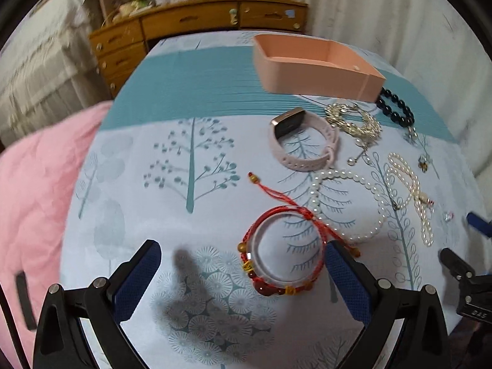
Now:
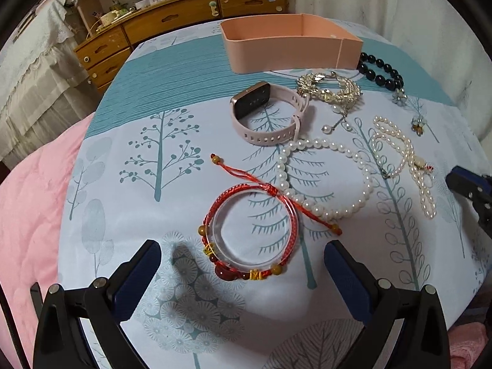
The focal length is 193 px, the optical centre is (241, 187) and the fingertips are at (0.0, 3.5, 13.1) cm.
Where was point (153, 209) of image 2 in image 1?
[184, 220]
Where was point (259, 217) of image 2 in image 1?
[293, 237]
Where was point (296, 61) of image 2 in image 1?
[324, 89]
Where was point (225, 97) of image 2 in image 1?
[257, 115]
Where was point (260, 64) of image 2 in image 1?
[292, 87]
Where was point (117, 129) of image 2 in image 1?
[140, 128]
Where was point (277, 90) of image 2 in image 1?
[311, 118]
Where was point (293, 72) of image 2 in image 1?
[319, 99]
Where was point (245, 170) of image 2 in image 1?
[282, 192]
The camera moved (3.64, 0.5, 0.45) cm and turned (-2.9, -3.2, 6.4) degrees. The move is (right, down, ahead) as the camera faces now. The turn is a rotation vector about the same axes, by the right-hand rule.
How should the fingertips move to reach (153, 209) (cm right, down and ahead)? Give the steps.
Same point in image 1: (184, 220)
Lens distortion: too large to triangulate
Estimated depth ~ 13.8 cm
Right of the camera ~ -6.8 cm
Down from the camera ~ 1.7 cm
Offset = (right, down, depth) - fingertips = (-6.8, 1.7, 13.8) - (0.0, 3.5, 13.1) = (-6.8, -1.8, 0.7) cm
Is that point where the fingertips would close? no
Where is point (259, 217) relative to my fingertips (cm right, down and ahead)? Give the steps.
Same point in image 1: (293, 237)
Lens distortion: small
Corrected for the turn = (293, 237) rotated by (2.9, 3.2, -6.4) degrees = (309, 221)
Disparity in x = 309 - 259 = 50 px
Pixels from centre = 309 - 241 = 68 px
Depth = (focal length * move right - pixels from centre * move ahead) / disparity = (193 * 3.64 - 68 * 0.45) / 50 = (702.52 - 30.6) / 50 = 671.92 / 50 = 13.4 cm
Right of the camera = (x - centre x) * depth / focal length = (259 - 241) * 13.4 / 193 = 1.2 cm
Down from the camera = (y - centre y) * depth / focal length = (217 - 187) * 13.4 / 193 = 2.1 cm
Offset = (right, down, depth) - fingertips = (1.2, 2.1, 13.4) - (0.0, 3.5, 13.1) = (1.2, -1.4, 0.3) cm
Is that point where the fingertips would close? maybe
